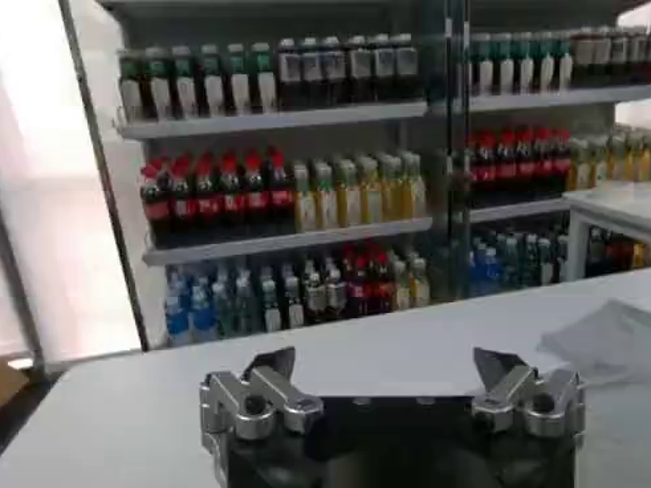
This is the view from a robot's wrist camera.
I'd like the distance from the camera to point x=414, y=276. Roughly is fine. Around 1.5 m.
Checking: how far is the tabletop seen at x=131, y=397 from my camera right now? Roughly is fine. The camera is 0.5 m from the tabletop seen at x=131, y=397.
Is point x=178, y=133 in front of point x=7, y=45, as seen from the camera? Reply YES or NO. YES
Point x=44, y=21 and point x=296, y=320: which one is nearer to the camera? It looks like point x=296, y=320 is nearer.
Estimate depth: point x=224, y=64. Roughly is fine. Looks like 1.3 m.
